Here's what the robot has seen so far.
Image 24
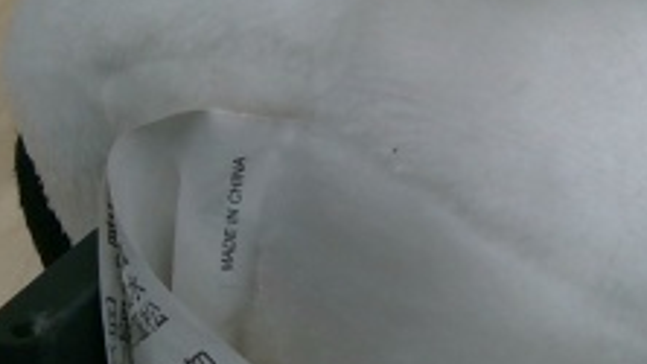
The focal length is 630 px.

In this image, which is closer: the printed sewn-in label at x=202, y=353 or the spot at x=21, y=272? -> printed sewn-in label at x=202, y=353
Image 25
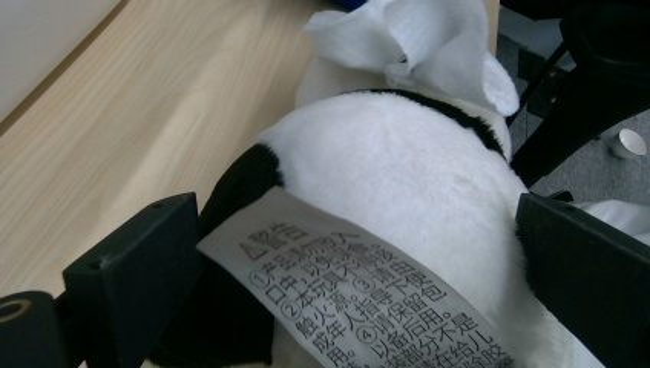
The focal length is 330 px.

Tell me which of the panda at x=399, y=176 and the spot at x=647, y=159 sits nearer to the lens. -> panda at x=399, y=176
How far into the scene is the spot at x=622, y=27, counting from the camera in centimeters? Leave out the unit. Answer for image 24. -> 7.8
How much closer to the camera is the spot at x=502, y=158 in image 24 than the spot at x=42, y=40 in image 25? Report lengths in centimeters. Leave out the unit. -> 14.9
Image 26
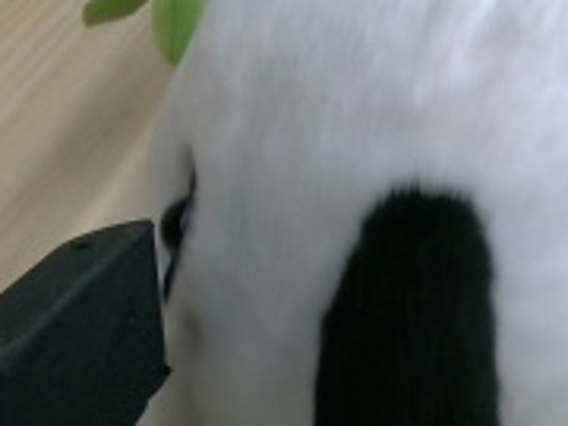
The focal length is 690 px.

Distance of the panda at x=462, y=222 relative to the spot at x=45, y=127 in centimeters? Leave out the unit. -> 19.2
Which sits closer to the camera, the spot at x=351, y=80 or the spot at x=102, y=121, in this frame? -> spot at x=351, y=80
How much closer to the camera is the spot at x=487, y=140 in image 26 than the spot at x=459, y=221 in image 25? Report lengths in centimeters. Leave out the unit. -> 2.5
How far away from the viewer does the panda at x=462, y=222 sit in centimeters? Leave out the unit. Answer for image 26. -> 7.6
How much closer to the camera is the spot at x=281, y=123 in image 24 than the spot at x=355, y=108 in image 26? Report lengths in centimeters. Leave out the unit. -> 2.5
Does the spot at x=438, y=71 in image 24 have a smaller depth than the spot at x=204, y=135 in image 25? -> Yes.
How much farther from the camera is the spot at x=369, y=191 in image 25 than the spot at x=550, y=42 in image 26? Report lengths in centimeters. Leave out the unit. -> 2.6
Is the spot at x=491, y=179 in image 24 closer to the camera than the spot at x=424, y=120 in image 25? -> Yes.
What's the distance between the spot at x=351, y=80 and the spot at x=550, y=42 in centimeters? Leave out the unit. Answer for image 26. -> 2.7
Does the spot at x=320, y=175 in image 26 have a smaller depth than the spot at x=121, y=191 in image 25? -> Yes.
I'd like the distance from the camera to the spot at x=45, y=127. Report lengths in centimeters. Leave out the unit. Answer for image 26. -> 23.9
